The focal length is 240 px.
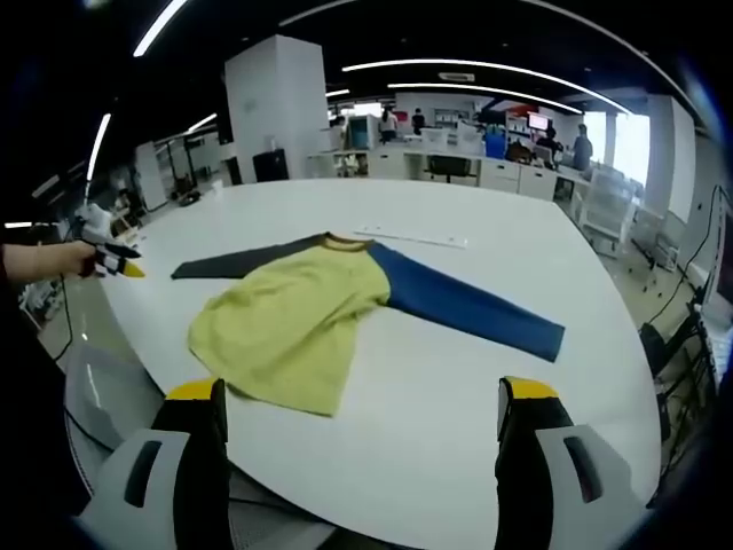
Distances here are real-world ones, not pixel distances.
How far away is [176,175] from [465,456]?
699.4 cm

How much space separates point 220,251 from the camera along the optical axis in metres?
0.640

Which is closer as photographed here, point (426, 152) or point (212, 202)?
point (212, 202)

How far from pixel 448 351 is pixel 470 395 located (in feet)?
0.252

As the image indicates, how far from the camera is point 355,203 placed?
0.851 m

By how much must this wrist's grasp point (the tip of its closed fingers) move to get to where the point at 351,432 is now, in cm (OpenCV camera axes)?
(-2.4, 12.3, 10.7)

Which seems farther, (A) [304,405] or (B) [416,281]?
(B) [416,281]

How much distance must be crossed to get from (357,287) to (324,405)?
217mm

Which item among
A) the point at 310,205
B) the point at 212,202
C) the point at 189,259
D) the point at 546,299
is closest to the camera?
the point at 546,299

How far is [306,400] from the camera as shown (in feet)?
0.890

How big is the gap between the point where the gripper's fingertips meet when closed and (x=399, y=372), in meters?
0.189

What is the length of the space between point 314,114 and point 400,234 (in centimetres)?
310.9

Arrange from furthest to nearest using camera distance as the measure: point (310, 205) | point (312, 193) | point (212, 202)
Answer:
point (212, 202)
point (312, 193)
point (310, 205)

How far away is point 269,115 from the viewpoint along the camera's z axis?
2386 mm

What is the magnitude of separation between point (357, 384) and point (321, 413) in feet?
0.200

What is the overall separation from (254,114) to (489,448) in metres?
3.560

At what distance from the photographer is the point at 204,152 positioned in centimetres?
465.9

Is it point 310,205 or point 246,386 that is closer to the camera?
point 246,386

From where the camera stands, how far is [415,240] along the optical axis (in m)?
0.589

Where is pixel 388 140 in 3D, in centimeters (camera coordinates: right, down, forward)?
(37.8, -190.6, 302.7)

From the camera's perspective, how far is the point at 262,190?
1.214 meters

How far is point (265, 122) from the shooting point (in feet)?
8.073

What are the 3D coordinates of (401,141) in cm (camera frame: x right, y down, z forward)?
(52.4, -178.5, 284.8)

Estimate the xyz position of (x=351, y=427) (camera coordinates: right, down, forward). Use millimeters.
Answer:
(-13, 175, 240)

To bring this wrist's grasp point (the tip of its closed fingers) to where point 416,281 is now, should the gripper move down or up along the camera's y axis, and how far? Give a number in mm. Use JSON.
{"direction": "up", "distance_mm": 45}

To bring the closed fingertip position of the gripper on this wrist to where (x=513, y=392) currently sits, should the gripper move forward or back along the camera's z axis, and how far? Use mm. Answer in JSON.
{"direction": "back", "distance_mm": 50}

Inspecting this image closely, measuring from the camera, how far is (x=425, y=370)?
29.6 centimetres
